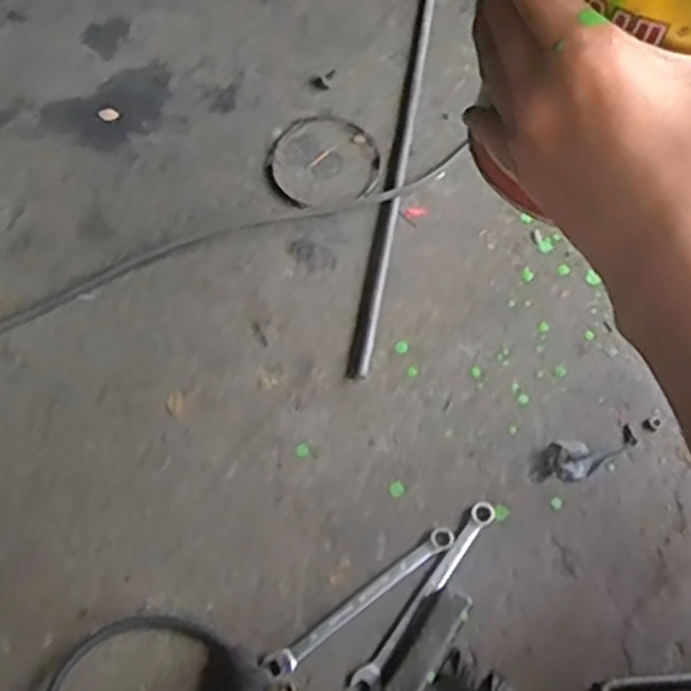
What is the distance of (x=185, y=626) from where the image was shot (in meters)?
0.593

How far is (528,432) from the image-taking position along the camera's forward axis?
0.650 meters

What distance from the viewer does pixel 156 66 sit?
0.804 m

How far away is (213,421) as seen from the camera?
2.147 ft

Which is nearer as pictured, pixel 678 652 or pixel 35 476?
pixel 678 652

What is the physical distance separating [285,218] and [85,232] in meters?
0.170

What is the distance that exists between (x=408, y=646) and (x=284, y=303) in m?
0.286

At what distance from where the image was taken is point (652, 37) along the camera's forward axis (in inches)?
11.24

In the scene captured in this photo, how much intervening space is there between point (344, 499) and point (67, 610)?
207 mm

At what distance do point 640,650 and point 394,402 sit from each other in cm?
24.9

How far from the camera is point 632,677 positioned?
58.1 centimetres

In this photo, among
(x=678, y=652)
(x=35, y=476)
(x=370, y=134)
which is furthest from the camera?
(x=370, y=134)

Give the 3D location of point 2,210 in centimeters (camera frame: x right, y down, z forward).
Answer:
(-29.5, -11.6, 73.7)

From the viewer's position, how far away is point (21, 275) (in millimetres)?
706

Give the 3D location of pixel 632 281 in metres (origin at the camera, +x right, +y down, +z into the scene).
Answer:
(0.100, -0.022, 0.294)

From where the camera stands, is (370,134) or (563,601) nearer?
(563,601)

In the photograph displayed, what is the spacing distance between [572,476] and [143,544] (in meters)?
0.319

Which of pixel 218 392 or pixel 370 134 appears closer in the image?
pixel 218 392

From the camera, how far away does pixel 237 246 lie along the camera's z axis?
0.725 m

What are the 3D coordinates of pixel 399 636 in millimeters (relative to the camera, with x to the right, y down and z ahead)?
(37, 200, 586)

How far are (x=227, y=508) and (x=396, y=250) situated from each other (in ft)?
0.844

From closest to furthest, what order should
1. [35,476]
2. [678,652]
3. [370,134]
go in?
[678,652] → [35,476] → [370,134]

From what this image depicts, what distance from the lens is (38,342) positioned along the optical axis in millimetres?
688
